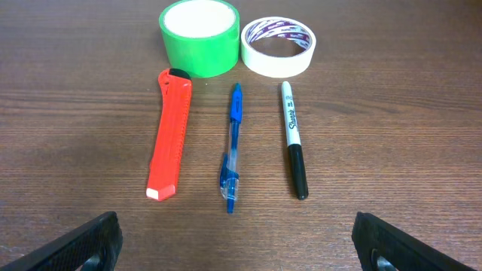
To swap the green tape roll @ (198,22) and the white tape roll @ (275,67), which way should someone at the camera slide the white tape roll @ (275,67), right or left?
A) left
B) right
A
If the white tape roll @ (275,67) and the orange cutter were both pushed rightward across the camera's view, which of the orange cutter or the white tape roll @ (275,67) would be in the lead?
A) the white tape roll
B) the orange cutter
A
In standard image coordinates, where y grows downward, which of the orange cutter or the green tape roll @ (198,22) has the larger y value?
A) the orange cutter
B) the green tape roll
A
